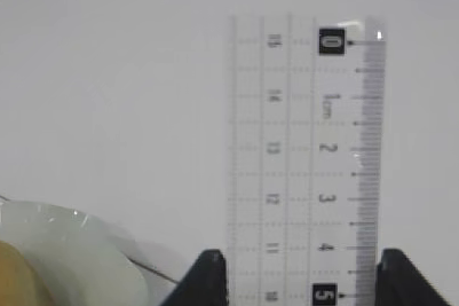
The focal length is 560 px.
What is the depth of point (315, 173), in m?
0.116
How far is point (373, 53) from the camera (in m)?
0.113
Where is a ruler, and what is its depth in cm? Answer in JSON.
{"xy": [307, 77], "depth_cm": 11.2}
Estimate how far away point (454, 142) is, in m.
0.523
